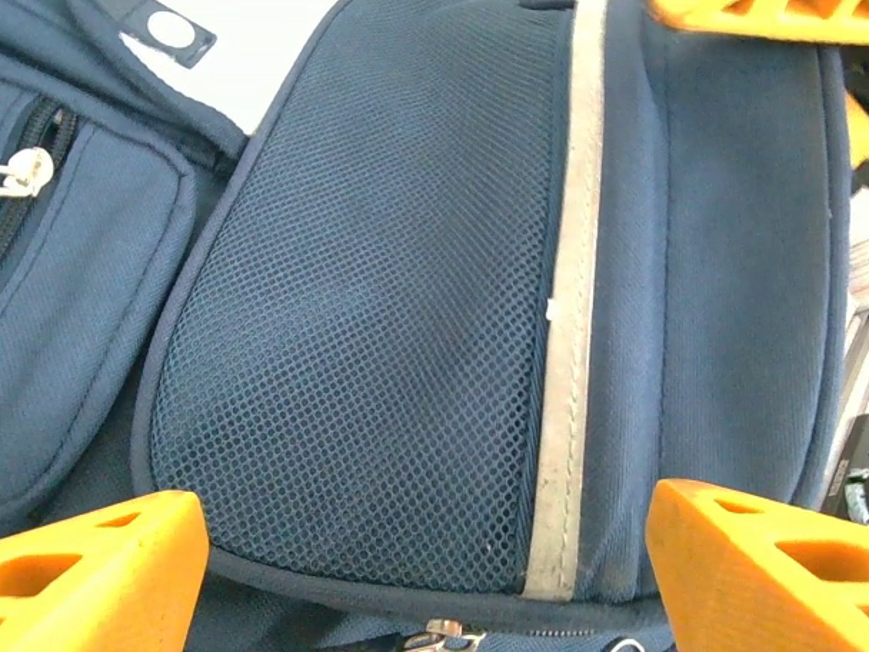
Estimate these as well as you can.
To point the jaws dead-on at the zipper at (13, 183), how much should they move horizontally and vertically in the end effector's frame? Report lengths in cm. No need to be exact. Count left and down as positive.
+11, -4
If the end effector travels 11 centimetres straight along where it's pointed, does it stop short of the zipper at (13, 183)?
No.
